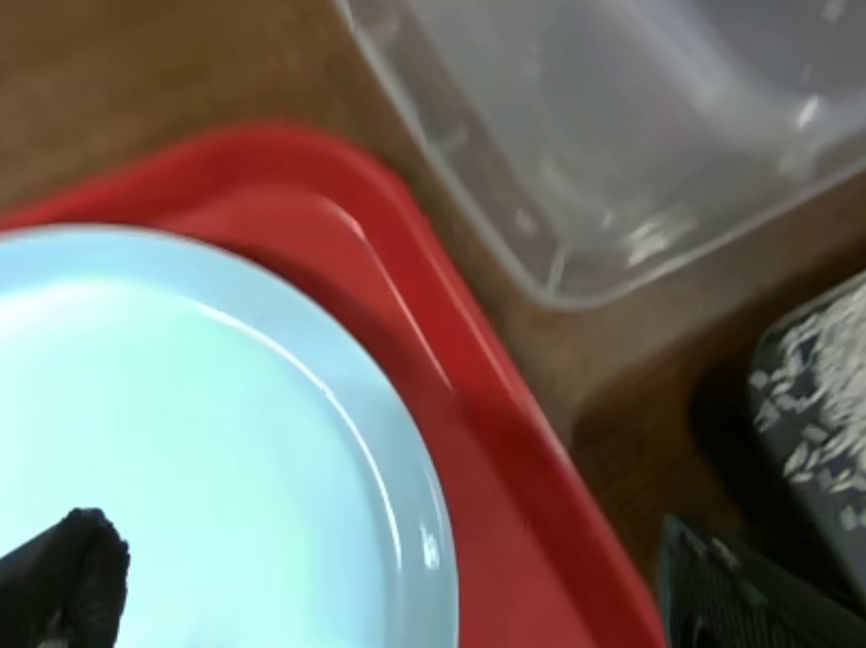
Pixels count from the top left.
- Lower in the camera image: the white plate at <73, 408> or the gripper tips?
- The gripper tips
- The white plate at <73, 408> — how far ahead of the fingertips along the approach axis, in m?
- Approx. 0.083 m
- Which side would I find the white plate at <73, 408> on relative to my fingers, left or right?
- Left
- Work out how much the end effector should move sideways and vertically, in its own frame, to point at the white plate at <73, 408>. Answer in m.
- 0.085 m to the left, 0.035 m down
